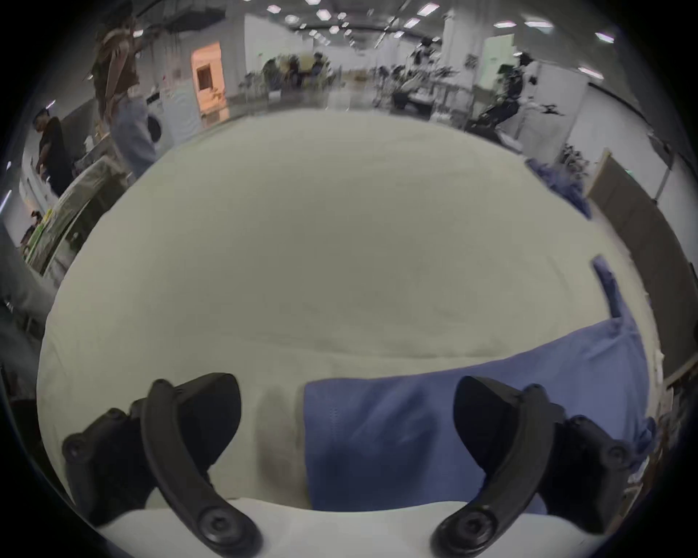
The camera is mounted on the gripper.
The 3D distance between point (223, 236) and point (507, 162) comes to 696 millimeters.
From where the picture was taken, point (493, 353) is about 124 millimeters away.
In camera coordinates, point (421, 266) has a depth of 165 millimeters.
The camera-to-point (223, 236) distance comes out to 171 millimeters.
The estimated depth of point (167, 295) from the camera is 132 millimeters.
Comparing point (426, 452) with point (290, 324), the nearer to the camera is point (426, 452).
